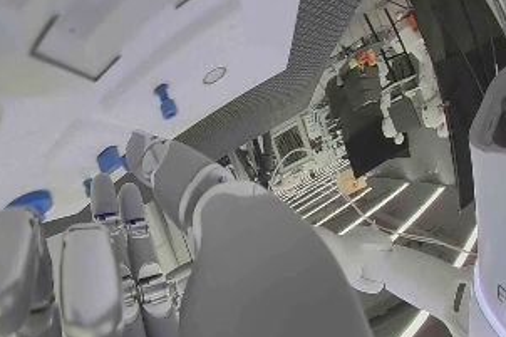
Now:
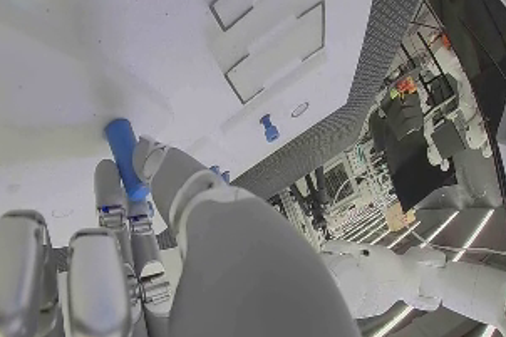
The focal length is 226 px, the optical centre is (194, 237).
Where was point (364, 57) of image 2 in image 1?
[305, 14]
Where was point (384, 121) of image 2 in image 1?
[342, 89]
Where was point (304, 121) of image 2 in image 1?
[224, 89]
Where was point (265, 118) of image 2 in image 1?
[160, 88]
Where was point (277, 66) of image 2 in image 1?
[132, 24]
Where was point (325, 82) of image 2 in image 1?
[247, 42]
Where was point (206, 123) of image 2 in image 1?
[73, 105]
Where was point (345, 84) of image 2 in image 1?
[281, 46]
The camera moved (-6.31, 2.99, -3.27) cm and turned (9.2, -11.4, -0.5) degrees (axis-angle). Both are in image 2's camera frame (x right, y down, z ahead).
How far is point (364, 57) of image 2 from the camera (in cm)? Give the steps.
In image 1: (305, 14)
Lens distortion: too large to triangulate
Depth by eye ≈ 18.0 cm
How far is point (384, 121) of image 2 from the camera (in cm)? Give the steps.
In image 1: (342, 89)
Lens distortion: too large to triangulate
Depth by eye ≈ 129.6 cm
